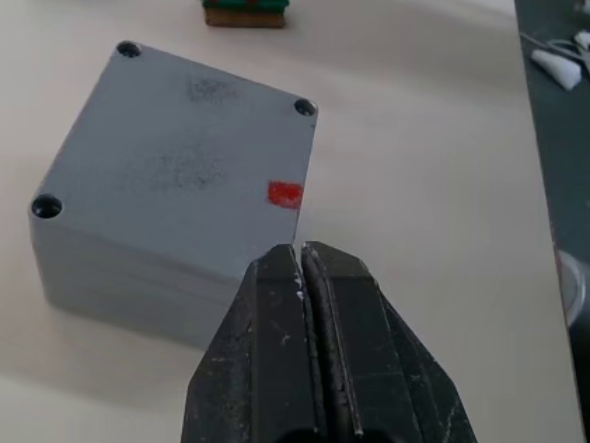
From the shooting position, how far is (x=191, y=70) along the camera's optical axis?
0.174 metres

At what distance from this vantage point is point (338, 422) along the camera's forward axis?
61 millimetres

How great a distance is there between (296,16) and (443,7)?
0.101 m

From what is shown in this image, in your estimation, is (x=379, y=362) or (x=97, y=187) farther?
(x=97, y=187)

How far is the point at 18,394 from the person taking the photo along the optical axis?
156 mm

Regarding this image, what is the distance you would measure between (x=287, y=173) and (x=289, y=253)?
0.261ft

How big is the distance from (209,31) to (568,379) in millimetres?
218

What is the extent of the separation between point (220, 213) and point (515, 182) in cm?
17.8

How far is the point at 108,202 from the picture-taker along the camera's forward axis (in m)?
0.139

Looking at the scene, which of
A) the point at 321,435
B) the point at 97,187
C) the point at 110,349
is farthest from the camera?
the point at 110,349

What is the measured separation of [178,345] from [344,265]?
0.111 metres

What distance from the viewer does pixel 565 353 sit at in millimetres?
229

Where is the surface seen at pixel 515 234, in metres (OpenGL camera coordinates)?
(0.097, -0.006, -0.255)

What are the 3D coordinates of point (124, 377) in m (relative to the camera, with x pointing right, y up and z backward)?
(-0.053, -0.049, -0.168)

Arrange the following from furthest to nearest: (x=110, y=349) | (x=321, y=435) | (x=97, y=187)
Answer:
(x=110, y=349)
(x=97, y=187)
(x=321, y=435)

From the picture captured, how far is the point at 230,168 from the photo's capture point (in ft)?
0.511

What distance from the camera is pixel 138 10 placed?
0.855 ft

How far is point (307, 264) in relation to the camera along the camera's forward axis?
0.084m

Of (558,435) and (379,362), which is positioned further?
(558,435)

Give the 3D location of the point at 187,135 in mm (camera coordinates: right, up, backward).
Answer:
(-32, 25, -159)

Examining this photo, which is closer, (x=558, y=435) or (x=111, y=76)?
(x=111, y=76)

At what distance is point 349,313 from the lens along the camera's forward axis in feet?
0.236
